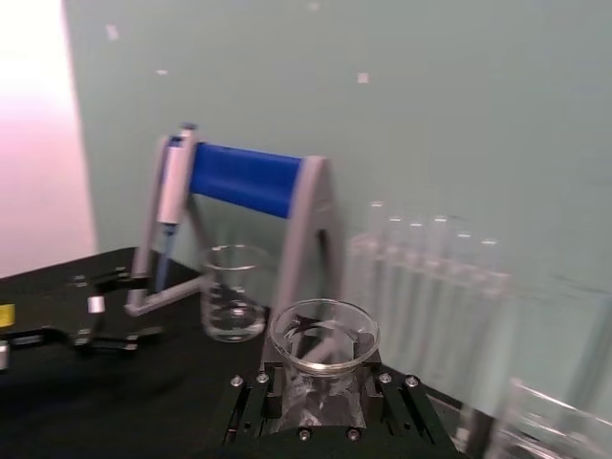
> Which is the more faraway one, the surface at x=145, y=250 or the surface at x=497, y=167?
A. the surface at x=497, y=167
B. the surface at x=145, y=250
B
> Which is the more faraway one, the surface at x=566, y=110 or the surface at x=101, y=135?
A. the surface at x=101, y=135
B. the surface at x=566, y=110
A
> please estimate depth for the surface at x=66, y=338
A. 541 millimeters
B. 207 millimeters
C. 335 millimeters
C
> Depth estimate for the surface at x=316, y=196, please.
A. 93 millimeters
B. 151 millimeters
C. 398 millimeters
D. 245 millimeters
C
> Tell me the distance from the viewpoint to the surface at x=403, y=230.
A. 111 millimeters
B. 207 millimeters
C. 722 millimeters
D. 387 millimeters
D
